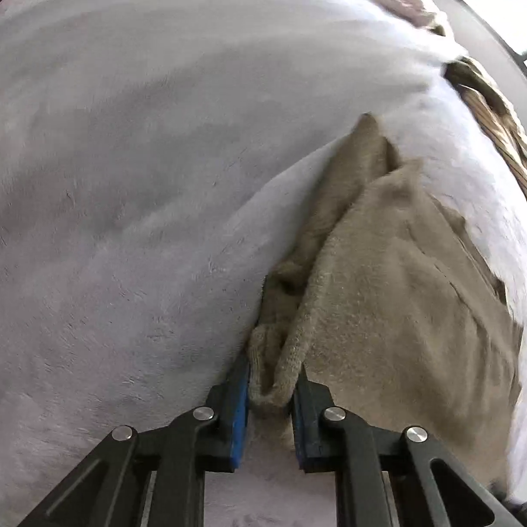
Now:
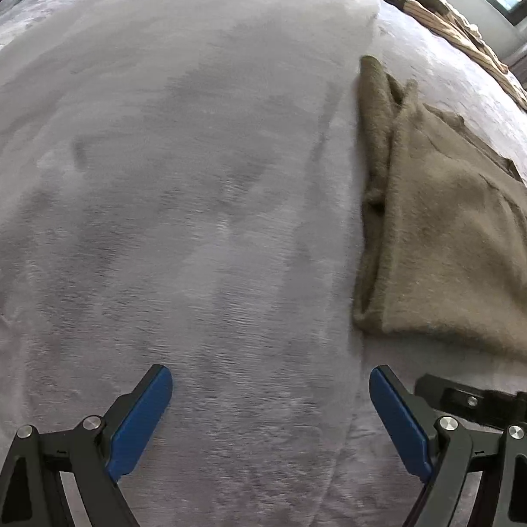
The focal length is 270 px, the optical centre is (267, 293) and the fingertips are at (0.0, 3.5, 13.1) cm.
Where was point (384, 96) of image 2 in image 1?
[365, 161]
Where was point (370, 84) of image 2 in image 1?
[354, 144]
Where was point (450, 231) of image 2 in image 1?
[382, 333]
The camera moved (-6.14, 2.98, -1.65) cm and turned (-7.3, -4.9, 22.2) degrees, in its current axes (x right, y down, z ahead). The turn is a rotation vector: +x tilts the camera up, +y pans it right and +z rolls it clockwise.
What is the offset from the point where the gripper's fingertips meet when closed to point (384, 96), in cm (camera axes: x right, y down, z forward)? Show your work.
Same point in image 1: (365, 161)
Lens distortion: too large to triangulate
Estimated depth ≈ 18.9 cm
Right of the camera ≈ 11.3 cm
Down from the camera ≈ -19.0 cm
Offset = (right, down, depth) − fingertips = (11.3, -19.0, 18.9) − (0.0, 3.5, 13.1) = (11.3, -22.5, 5.8) cm
Is that point where the fingertips would close? no
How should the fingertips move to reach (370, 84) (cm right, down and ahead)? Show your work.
Same point in image 1: (354, 144)
Lens distortion: too large to triangulate
Estimated depth ≈ 18.8 cm
Right of the camera ≈ 9.9 cm
Down from the camera ≈ -20.2 cm
Offset = (right, down, depth) − fingertips = (9.9, -20.2, 18.8) − (0.0, 3.5, 13.1) = (9.9, -23.7, 5.7) cm
Is that point where the fingertips would close? no
